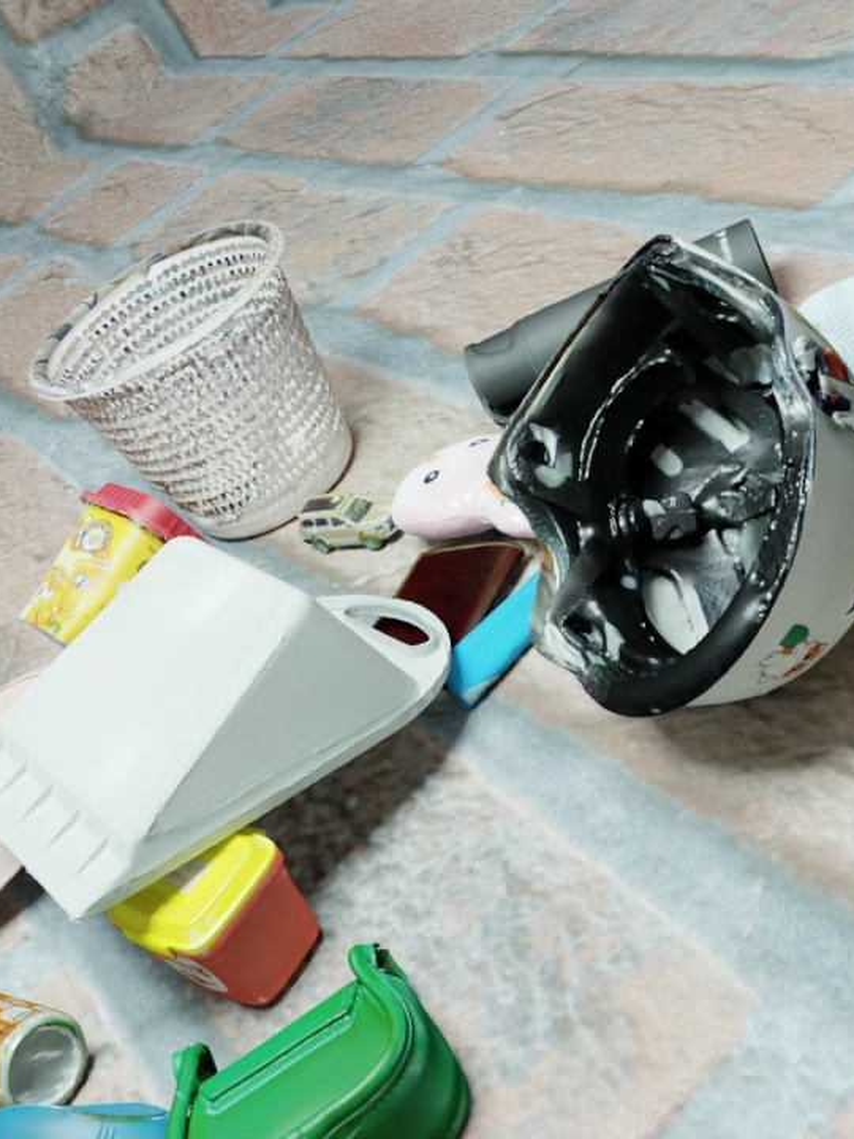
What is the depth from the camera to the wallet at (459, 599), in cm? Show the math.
Edges: (378, 629), (523, 550)
True span across the line of sight ~ 11.1 cm
Span in pixels = sqrt((523 - 378)**2 + (629 - 550)**2) = 165 px
Focal length ~ 1450 px
Distance = focal length * true span / span in pixels = 1450 * 11.1 / 165 = 97.5 cm
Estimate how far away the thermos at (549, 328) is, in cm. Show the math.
Edges: (475, 389), (759, 246)
True span across the line of sight ~ 24.6 cm
Span in pixels = sqrt((759 - 475)**2 + (389 - 246)**2) = 318 px
Distance = focal length * true span / span in pixels = 1450 * 24.6 / 318 = 112.2 cm
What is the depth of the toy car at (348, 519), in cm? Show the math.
Edges: (298, 531), (396, 525)
True span across the line of sight ~ 7.5 cm
Span in pixels = sqrt((396 - 298)**2 + (531 - 525)**2) = 98 px
Distance = focal length * true span / span in pixels = 1450 * 7.5 / 98 = 111.0 cm
